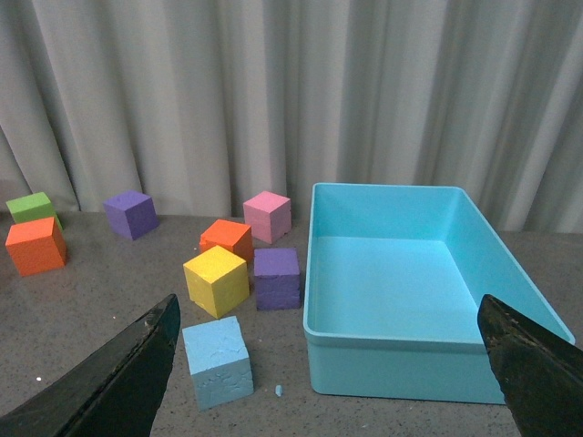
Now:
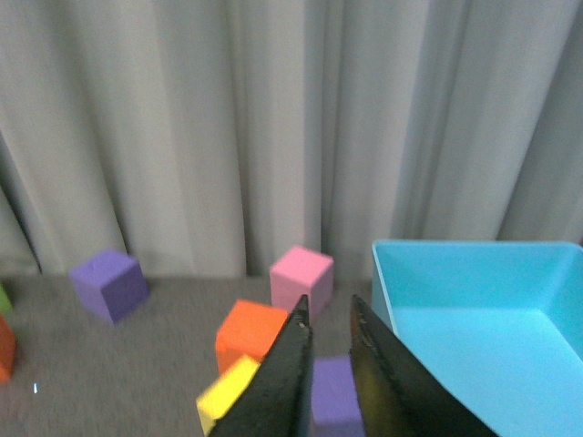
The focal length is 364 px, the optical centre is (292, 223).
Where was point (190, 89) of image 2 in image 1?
[190, 73]
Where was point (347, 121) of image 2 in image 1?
[301, 98]
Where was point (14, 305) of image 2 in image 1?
[63, 228]
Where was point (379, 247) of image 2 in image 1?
[317, 186]
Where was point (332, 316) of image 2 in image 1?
[288, 240]
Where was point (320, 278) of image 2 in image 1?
[278, 209]
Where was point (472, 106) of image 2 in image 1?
[391, 88]
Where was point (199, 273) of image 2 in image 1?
[196, 213]
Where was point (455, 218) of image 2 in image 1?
[387, 174]
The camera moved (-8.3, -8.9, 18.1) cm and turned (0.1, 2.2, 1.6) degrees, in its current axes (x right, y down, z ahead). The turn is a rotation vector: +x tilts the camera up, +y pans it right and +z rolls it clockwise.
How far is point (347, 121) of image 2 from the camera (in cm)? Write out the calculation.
In image 1: (301, 98)
Lens distortion: small
Without the rotation = (301, 98) rotated by (-0.1, -2.2, -1.6) degrees = (284, 99)
Shift in x = 284 - 347 = -63 px
Pixels from centre = 284 - 292 = -8 px
Depth = (focal length · move right - pixels from centre · move ahead) / shift = (364 · (-8.3) - (-8) · 18.1) / (-63) = (-3021.2 - (-144.8)) / (-63) = -2876.4 / (-63) = 45.7 cm
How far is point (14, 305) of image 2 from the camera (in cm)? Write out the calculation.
In image 1: (63, 228)
Lens distortion: small
Without the rotation = (63, 228) rotated by (-0.1, -2.2, -1.6) degrees = (43, 236)
Shift in y = 236 - 305 = -69 px
Pixels from centre = 236 - 223 = 13 px
Depth = (focal length · move down - pixels from centre · move ahead) / shift = (364 · (-8.9) - 13 · 18.1) / (-69) = (-3239.6 - 235.3) / (-69) = -3474.9 / (-69) = 50.4 cm
